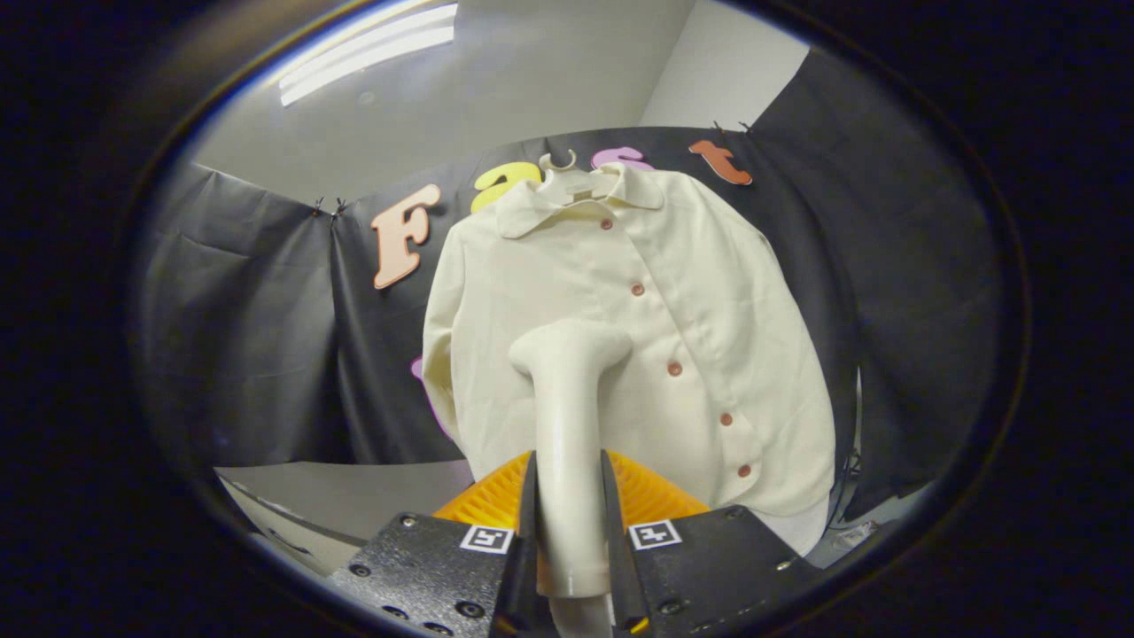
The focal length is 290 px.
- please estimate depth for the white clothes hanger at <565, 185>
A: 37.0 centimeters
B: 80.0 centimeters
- A
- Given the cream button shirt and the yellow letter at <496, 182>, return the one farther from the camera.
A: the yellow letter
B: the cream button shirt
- A
